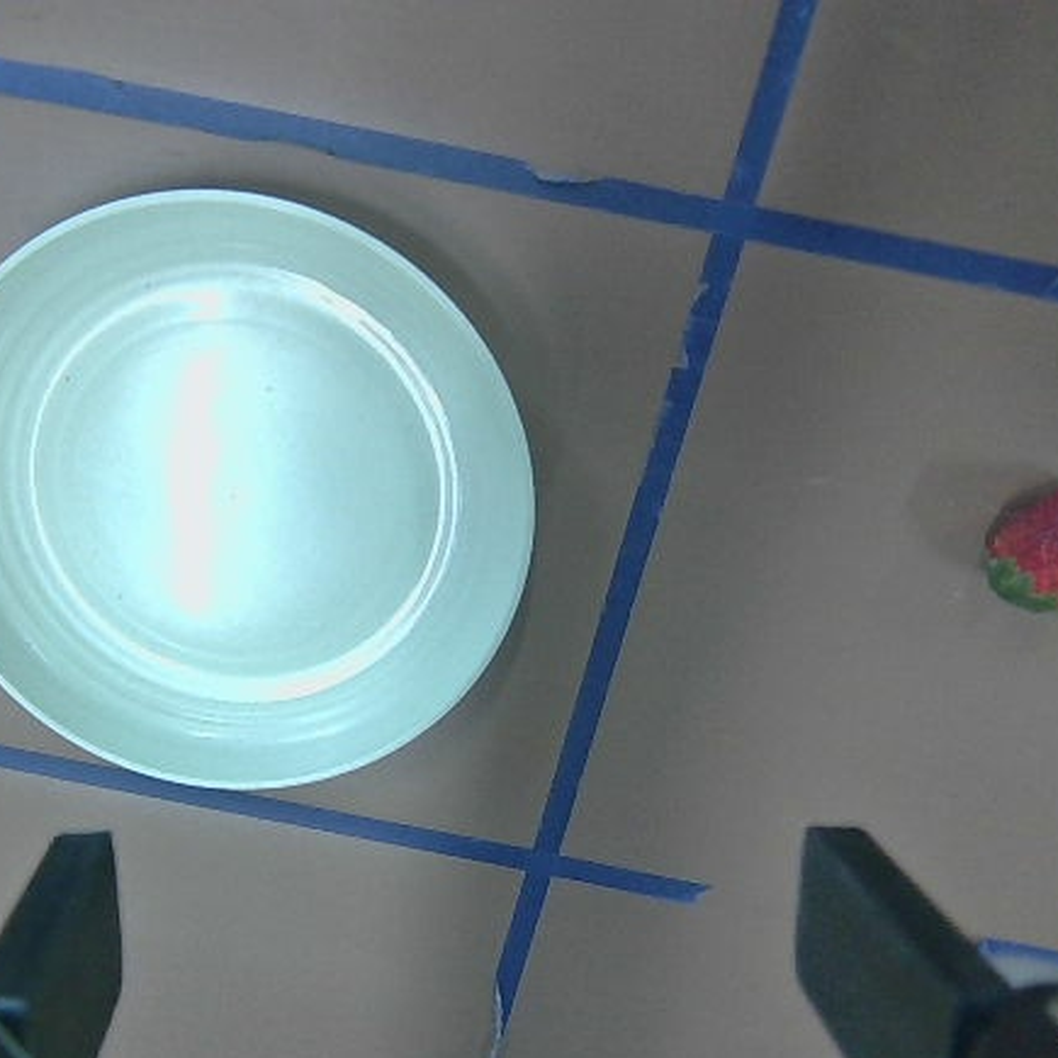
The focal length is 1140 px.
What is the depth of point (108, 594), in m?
0.394
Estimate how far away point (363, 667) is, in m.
0.392
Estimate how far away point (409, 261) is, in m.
0.351
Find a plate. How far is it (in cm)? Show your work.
Pixel: (222, 475)
Edge pixels: (222, 190), (222, 786)
Size in pixels = 786 - 190 = 596 px
Actual size: about 19.8 cm
Distance = focal length * actual size / size in pixels = 1140 * 19.8 / 596 = 37.9 cm
